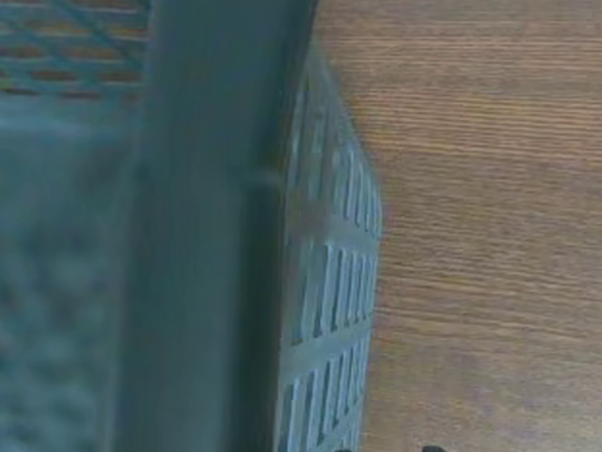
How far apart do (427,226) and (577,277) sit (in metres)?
0.084

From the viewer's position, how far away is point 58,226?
1.236 ft

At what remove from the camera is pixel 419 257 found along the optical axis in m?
0.335

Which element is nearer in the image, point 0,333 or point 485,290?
point 485,290

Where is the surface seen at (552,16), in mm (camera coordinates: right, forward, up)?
(136, 325, 113)

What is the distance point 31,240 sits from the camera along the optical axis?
1.248 feet

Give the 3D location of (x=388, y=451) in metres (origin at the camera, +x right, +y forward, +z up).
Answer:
(0.047, 0.330, -0.121)

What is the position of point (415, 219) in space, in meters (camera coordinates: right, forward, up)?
(0.063, 0.338, 0.004)

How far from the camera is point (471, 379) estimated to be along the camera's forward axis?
0.319m

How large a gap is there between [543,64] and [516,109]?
0.028 m

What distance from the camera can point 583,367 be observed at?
30.2 centimetres

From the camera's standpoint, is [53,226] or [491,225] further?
[53,226]

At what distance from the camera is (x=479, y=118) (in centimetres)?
33.2

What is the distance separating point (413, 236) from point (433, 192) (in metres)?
0.026

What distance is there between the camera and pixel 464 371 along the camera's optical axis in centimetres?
32.1

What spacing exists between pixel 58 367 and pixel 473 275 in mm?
235

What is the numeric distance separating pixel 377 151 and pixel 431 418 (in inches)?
5.83

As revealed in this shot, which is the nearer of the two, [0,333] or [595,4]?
[595,4]

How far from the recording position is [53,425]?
1.197ft

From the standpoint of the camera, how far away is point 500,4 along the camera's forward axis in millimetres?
335

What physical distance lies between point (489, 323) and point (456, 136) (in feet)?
0.337
